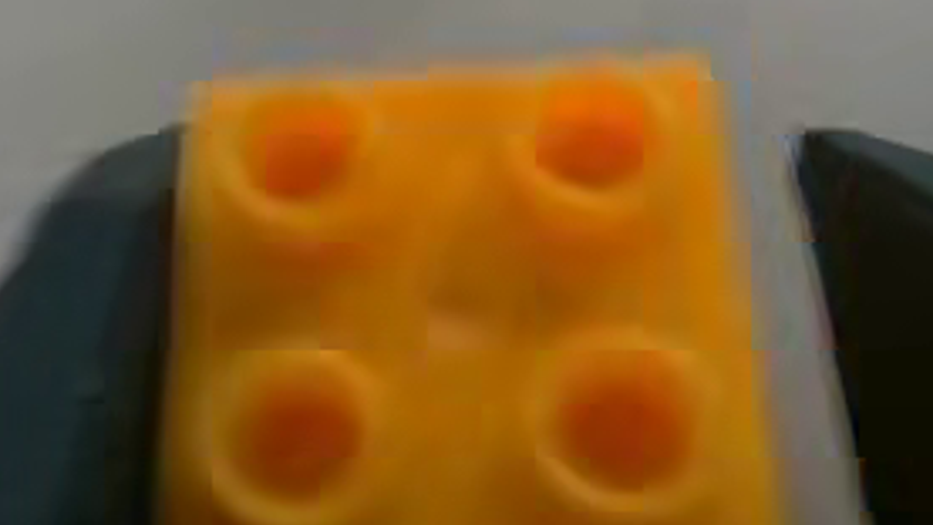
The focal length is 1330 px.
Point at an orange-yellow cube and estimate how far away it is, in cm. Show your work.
Pixel: (456, 361)
Edges: (165, 404), (757, 377)
Size in the image = sqrt((757 - 165)^2 + (404 - 377)^2) = 593 px
Real size ≈ 3.5 cm
Distance from the camera = focal length * real size / size in the image = 1330 * 3.5 / 593 = 7.8 cm
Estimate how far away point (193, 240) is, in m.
0.084
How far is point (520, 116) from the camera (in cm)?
8.7
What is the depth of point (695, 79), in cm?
8.7
